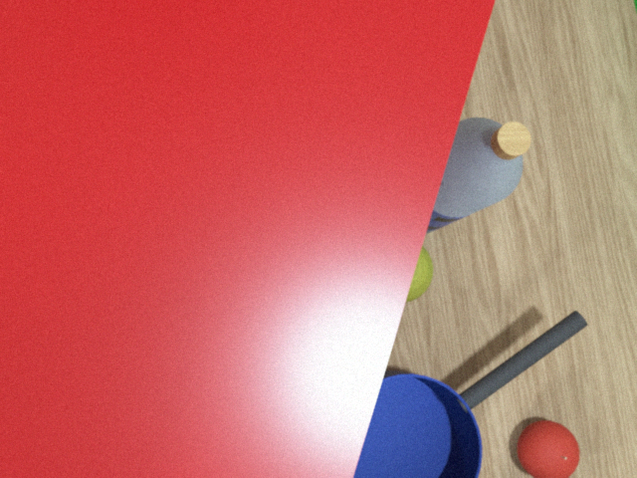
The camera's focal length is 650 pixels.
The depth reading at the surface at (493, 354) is 85.8 cm.
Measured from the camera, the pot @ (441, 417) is 83.5 cm away.
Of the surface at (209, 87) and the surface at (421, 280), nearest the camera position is the surface at (209, 87).
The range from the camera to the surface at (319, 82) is 28.6 cm.
